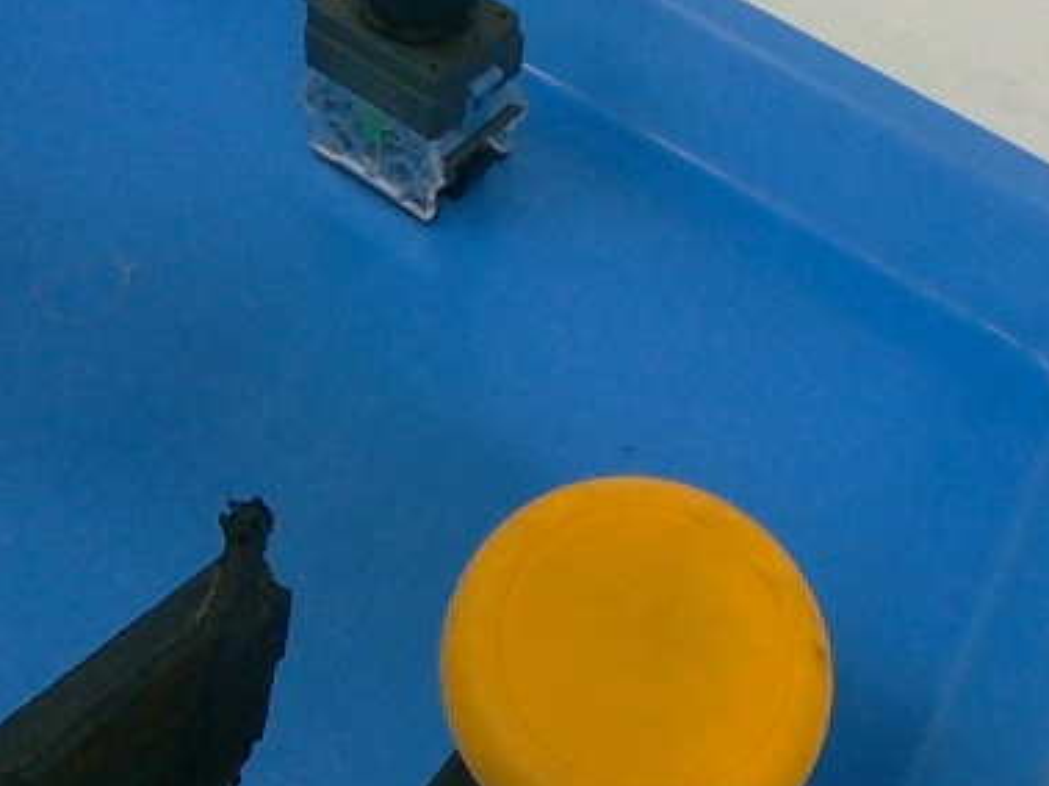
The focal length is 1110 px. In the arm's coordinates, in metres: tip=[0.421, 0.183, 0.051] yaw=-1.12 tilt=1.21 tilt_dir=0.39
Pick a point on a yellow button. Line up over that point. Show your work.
Yellow button: pixel (637, 673)
Going straight down, the gripper lands at: (717, 614)
Error right in the image ≈ -0.008 m
Error up in the image ≈ -0.006 m
Image right, in the arm's axes = (cos(yaw), sin(yaw)) = (cos(-1.12), sin(-1.12)) = (0.436, -0.900)
Image up, in the arm's axes = (-sin(yaw), cos(yaw)) = (0.900, 0.436)
Move = error right × image right + error up × image up = -0.008 × (0.436, -0.900) + (-0.006) × (0.900, 0.436) = (-0.009, 0.005) m
Goal = tip + move = (0.421, 0.183) + (-0.009, 0.005) = (0.412, 0.188) m
Distance to move = √((-0.009)² + 0.005²) = 0.010 m
Lined up before the move (within 0.02 m)? 0.010 < 0.02, so yes
